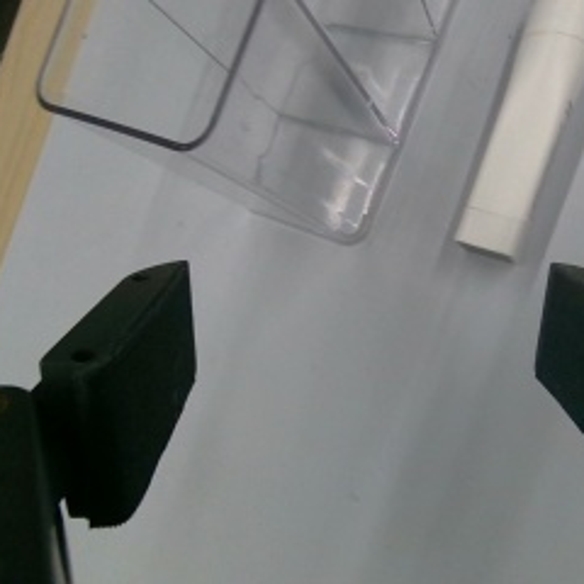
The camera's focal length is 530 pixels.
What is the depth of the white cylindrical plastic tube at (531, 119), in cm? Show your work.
Physical size ≈ 2.0 cm
Edge pixels: (500, 107), (559, 130)
Apparent size = √((559 - 500)² + (130 - 107)²) = 63 px
Distance = focal length × physical size / apparent size = 530 × 2.0 / 63 = 16.8 cm
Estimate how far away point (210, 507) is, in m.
0.22
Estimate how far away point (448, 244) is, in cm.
19.2
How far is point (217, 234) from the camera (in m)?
0.23
